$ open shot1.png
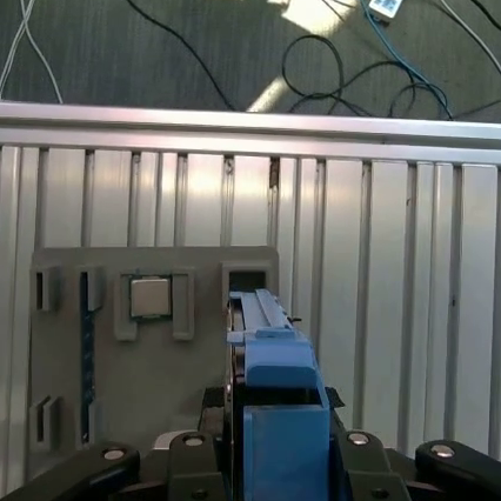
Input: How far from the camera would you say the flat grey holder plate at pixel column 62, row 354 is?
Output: 38.9 centimetres
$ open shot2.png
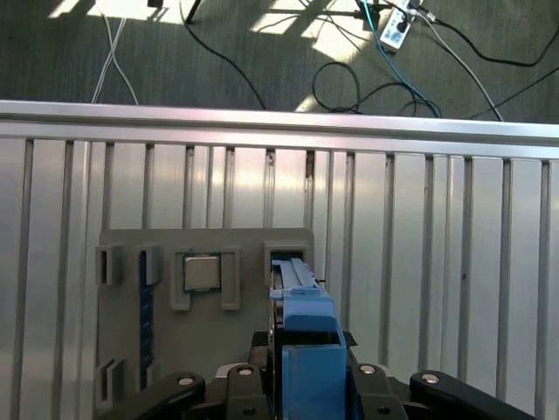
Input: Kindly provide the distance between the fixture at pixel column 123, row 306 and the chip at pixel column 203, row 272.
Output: 8.6 centimetres
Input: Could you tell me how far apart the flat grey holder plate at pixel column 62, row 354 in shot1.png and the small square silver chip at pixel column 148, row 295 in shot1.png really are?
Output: 8.9 centimetres
